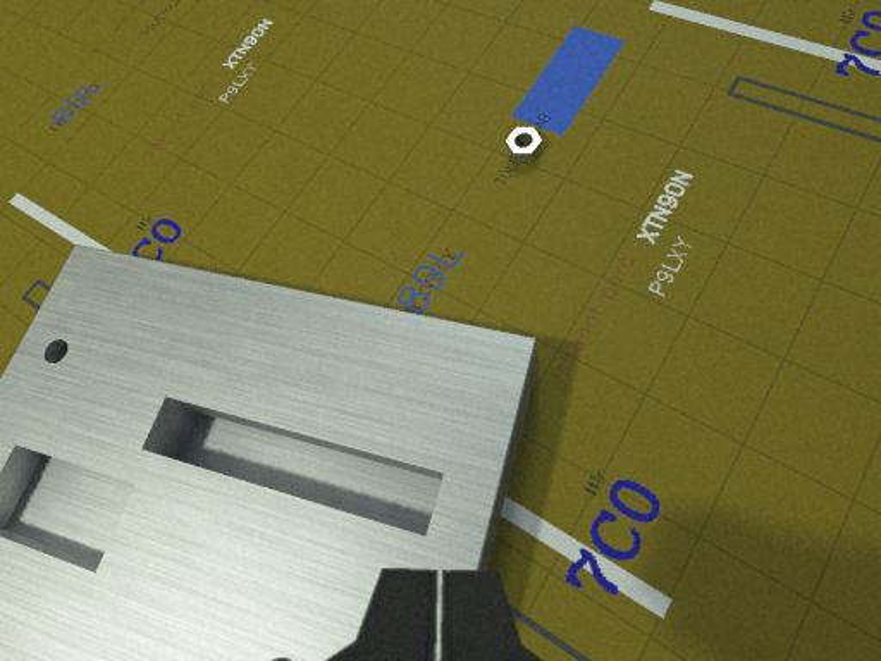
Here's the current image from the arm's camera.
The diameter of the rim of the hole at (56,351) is 0.4 inches.
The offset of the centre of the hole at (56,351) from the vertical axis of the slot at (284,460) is 4.3 inches.
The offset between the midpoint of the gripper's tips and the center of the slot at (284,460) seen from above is 3.1 inches.
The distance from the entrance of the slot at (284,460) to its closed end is 0.8 inches.
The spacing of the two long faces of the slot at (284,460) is 0.8 inches.
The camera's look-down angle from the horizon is 65 deg.
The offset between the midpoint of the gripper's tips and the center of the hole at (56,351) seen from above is 7.4 inches.
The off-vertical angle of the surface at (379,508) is 90 deg.
